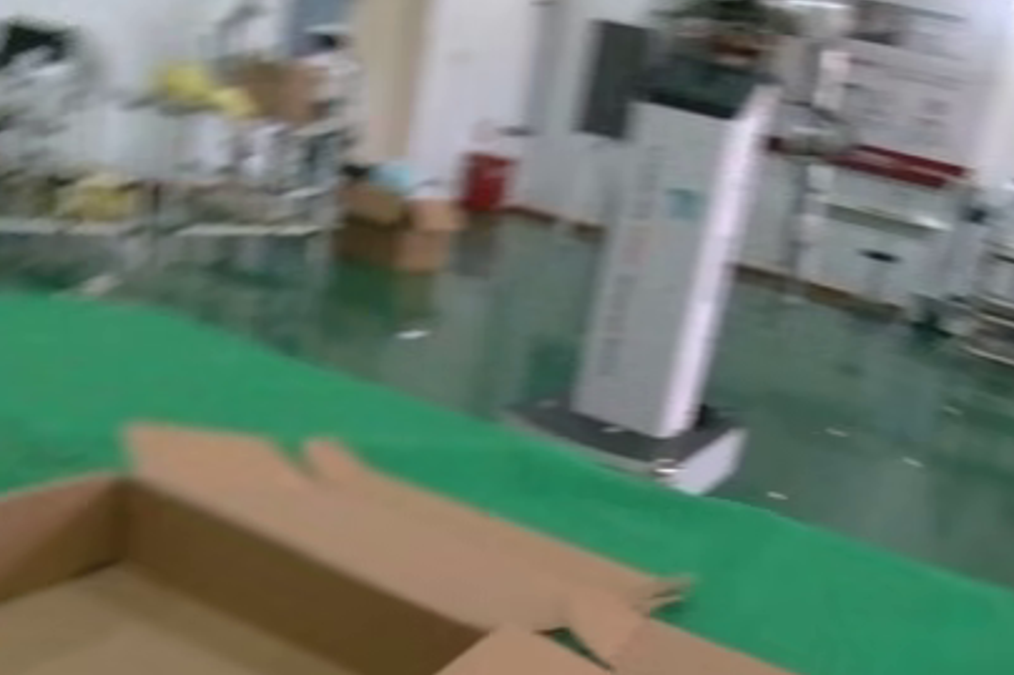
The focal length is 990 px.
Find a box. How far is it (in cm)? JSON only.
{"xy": [390, 232], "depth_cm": 532.5}
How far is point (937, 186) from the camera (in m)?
5.93
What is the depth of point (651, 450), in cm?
254.8
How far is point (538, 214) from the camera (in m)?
6.99
